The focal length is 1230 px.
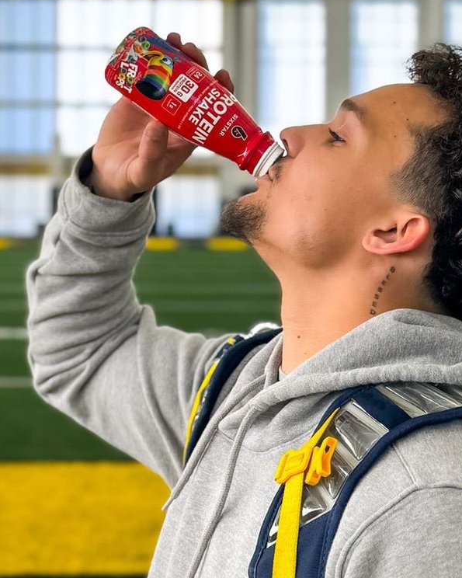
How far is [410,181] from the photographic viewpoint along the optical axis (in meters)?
1.59

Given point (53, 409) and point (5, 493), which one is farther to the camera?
point (53, 409)

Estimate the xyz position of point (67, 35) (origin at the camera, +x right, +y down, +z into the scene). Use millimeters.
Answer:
(-3785, -5857, 28344)

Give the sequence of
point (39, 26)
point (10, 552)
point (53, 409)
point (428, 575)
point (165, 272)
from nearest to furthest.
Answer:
1. point (428, 575)
2. point (10, 552)
3. point (53, 409)
4. point (165, 272)
5. point (39, 26)

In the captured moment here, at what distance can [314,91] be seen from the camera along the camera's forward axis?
28.7 metres

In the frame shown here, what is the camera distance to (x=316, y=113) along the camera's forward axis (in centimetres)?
2850

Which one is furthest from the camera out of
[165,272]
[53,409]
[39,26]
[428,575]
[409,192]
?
[39,26]

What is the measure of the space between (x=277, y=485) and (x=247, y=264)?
15101 millimetres

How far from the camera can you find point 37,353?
7.24 ft

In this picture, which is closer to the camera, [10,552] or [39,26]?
[10,552]

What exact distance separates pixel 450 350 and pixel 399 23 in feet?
91.9

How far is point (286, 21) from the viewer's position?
93.6ft

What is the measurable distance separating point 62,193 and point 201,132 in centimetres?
33

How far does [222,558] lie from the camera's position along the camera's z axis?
150 centimetres

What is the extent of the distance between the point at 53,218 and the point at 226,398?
60cm

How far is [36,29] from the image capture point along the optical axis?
2834cm

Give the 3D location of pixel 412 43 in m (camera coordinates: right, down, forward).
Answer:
(4.25, -5.74, 28.65)

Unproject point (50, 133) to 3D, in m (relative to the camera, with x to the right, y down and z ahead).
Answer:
(-4.21, -3.64, 28.72)

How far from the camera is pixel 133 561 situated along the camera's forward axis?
407cm

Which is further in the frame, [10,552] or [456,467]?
[10,552]

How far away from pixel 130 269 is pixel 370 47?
89.1 feet

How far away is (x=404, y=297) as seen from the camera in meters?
1.63

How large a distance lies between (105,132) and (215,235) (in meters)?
24.3
